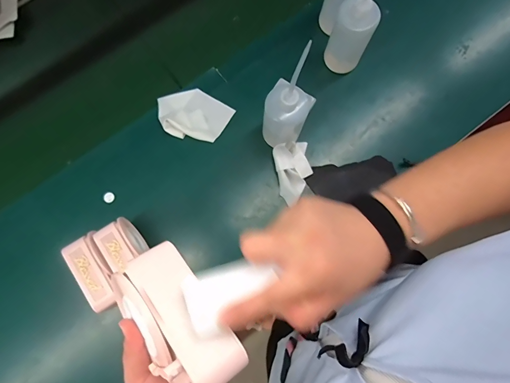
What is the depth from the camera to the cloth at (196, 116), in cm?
70.2
